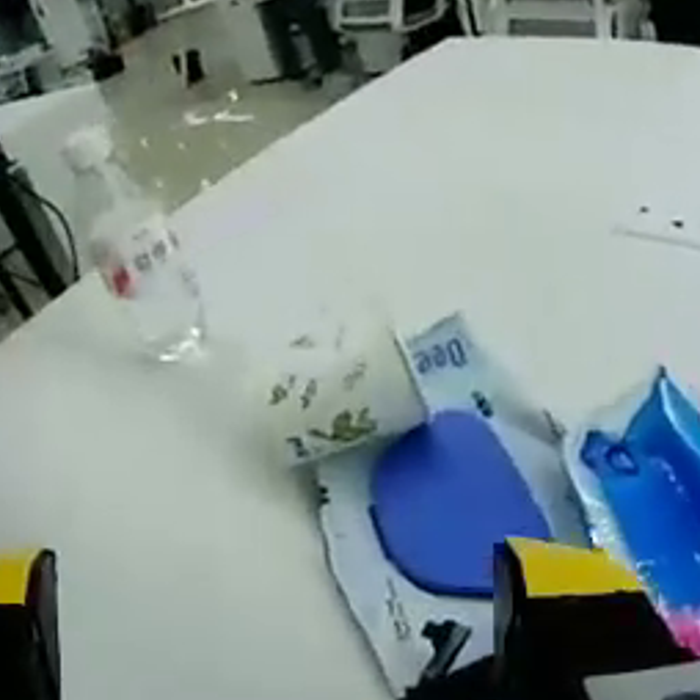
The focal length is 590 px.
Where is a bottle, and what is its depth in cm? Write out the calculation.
Location: (130, 241)
Endpoints: (92, 262), (169, 226)
Size in pixels = √((169 − 92)² + (262 − 226)²) = 85 px
Actual size ≈ 5.8 cm
Distance = focal length × actual size ÷ size in pixels = 590 × 5.8 ÷ 85 = 40.3 cm
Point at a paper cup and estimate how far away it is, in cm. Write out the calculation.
Location: (337, 392)
Endpoints: (263, 416), (407, 362)
Size in pixels = √((407 − 263)² + (416 − 362)²) = 154 px
Actual size ≈ 7.2 cm
Distance = focal length × actual size ÷ size in pixels = 590 × 7.2 ÷ 154 = 27.6 cm
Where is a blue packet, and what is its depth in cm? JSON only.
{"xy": [676, 494], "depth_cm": 19.5}
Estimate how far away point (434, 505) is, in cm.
25.6
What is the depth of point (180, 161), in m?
3.311
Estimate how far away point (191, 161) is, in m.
3.246
